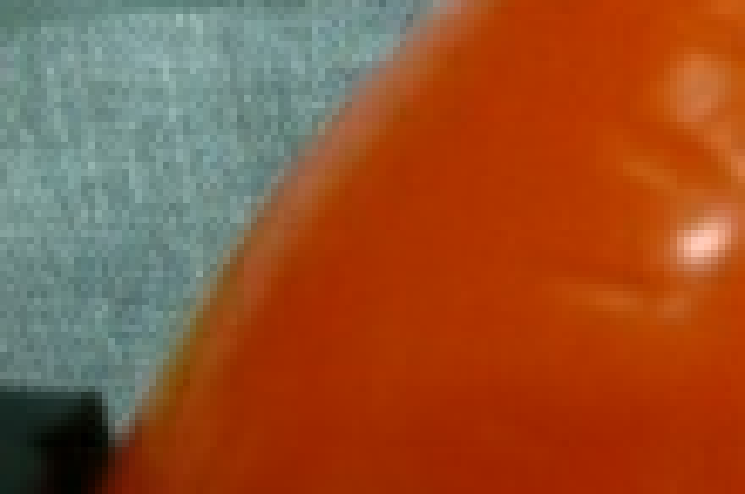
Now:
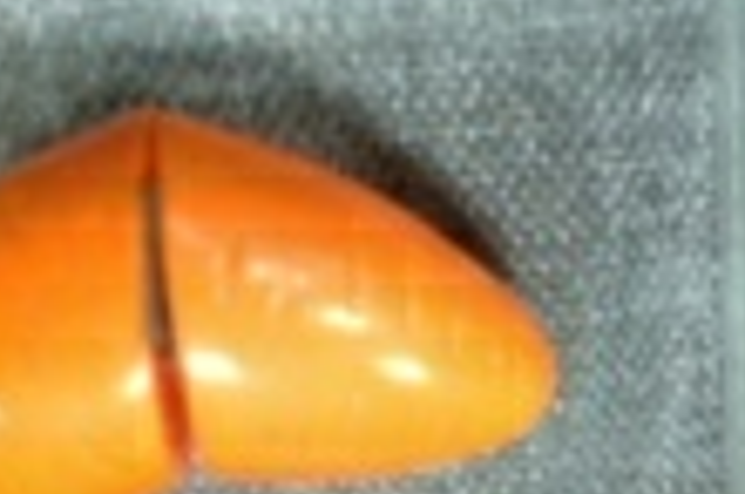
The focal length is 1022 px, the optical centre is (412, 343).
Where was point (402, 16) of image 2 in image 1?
[280, 70]
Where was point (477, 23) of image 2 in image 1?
[328, 77]
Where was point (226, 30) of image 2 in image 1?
[170, 73]
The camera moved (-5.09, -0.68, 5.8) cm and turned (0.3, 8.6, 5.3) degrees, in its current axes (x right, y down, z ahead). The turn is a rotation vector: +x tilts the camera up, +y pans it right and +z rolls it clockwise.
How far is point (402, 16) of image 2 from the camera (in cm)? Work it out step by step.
Same point in image 1: (280, 70)
Lens distortion: small
Corrected for the turn = (280, 70) rotated by (-0.3, -8.6, -5.3) degrees = (95, 88)
Parallax in x = 95 - 402 = -307 px
Pixels from centre = 95 - 412 = -317 px
Depth = (focal length × move right - pixels from centre × move ahead) / parallax = (1022 × (-5.09) - (-317) × 5.8) / (-307) = (-5201.98 - (-1838.6)) / (-307) = -3363.38 / (-307) = 11.0 cm
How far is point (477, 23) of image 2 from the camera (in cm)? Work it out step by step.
Same point in image 1: (328, 77)
Lens distortion: small
Corrected for the turn = (328, 77) rotated by (-0.3, -8.6, -5.3) degrees = (146, 92)
Parallax in x = 146 - 477 = -331 px
Pixels from centre = 146 - 412 = -266 px
Depth = (focal length × move right - pixels from centre × move ahead) / parallax = (1022 × (-5.09) - (-266) × 5.8) / (-331) = (-5201.98 - (-1542.8)) / (-331) = -3659.18 / (-331) = 11.1 cm
